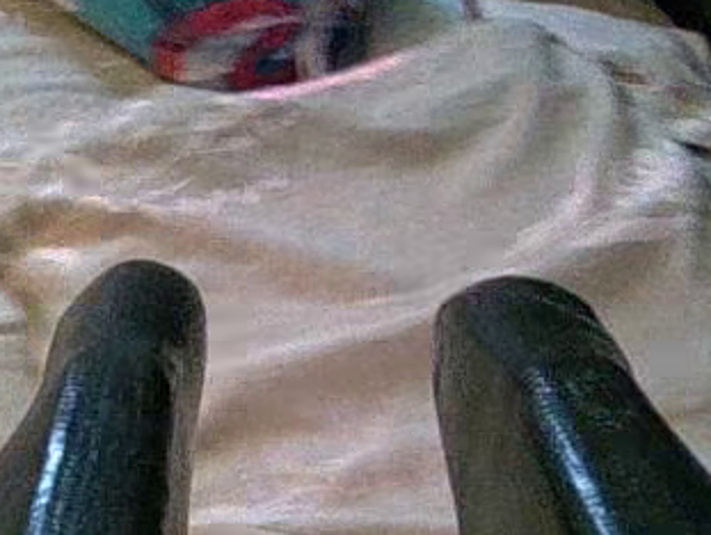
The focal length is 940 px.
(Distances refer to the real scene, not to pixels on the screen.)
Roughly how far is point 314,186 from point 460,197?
0.075 metres

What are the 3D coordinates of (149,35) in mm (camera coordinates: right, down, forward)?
(-153, -173, 675)

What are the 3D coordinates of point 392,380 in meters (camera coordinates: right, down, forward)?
(0.014, 0.046, 0.379)

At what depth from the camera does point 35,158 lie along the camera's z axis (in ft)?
1.666

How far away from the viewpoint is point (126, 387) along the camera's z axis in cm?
7.0

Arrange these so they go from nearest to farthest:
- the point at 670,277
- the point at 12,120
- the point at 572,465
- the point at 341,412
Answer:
1. the point at 572,465
2. the point at 341,412
3. the point at 670,277
4. the point at 12,120

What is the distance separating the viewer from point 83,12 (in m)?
0.725

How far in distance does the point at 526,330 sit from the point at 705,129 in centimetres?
65.1

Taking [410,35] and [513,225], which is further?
[410,35]

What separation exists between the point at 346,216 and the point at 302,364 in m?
0.104

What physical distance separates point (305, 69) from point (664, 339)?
0.378 metres

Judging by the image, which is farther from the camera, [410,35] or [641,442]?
[410,35]

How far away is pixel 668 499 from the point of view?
67 millimetres

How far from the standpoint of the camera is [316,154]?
1.631ft

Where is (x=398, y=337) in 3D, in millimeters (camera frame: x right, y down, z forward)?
(18, 30, 394)

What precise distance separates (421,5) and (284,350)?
1.535 ft

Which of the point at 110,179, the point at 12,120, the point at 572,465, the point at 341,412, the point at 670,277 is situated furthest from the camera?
the point at 12,120

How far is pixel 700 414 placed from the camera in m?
0.362

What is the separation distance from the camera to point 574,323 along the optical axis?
9.0 centimetres

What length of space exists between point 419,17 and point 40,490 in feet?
2.414

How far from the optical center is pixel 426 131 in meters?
0.508

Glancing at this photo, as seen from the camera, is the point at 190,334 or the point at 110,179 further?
the point at 110,179

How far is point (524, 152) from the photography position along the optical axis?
493 mm
